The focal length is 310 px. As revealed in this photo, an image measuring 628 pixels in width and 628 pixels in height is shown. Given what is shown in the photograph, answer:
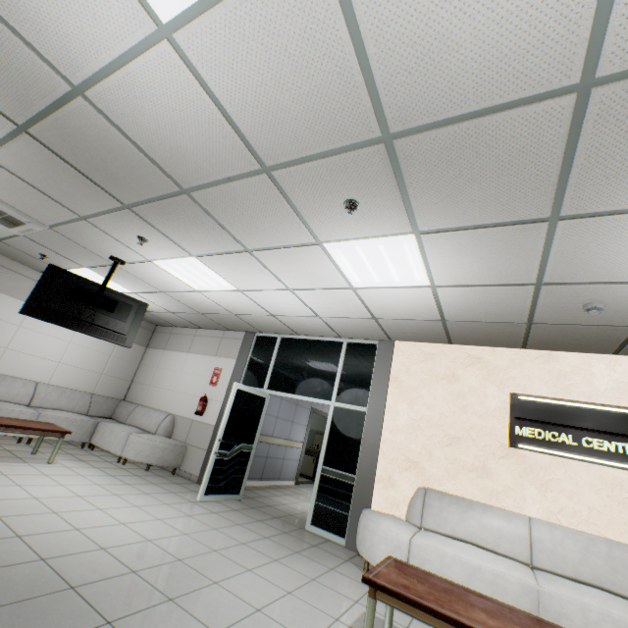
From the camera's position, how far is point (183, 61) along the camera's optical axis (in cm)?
191

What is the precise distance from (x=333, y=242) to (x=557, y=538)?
4205 mm

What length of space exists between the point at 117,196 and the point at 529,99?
12.2 ft

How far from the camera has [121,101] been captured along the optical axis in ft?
7.43

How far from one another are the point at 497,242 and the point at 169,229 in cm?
354

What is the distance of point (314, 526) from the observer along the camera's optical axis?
5047 mm

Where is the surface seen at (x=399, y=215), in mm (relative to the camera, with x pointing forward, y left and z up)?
(2684, -734, 843)

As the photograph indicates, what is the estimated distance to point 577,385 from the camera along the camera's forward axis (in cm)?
425

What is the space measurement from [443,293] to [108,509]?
4.88 m

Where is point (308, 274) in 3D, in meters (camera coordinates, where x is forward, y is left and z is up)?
(4.06, 0.07, 0.51)

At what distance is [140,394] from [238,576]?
6.51 m

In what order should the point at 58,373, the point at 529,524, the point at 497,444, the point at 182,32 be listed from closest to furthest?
the point at 182,32 → the point at 529,524 → the point at 497,444 → the point at 58,373

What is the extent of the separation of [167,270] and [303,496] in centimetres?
616

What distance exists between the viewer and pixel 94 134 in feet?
8.64

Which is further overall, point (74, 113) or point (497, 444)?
point (497, 444)

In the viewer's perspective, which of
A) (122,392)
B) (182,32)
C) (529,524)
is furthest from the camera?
(122,392)

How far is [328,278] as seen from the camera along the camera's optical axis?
13.2 ft

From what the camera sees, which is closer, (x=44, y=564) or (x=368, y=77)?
(x=368, y=77)

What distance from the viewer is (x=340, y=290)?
430 cm

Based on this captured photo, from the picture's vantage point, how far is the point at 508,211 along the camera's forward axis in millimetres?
2379

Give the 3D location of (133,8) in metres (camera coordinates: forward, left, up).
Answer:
(1.69, 0.97, 1.65)

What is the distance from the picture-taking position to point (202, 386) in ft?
24.4
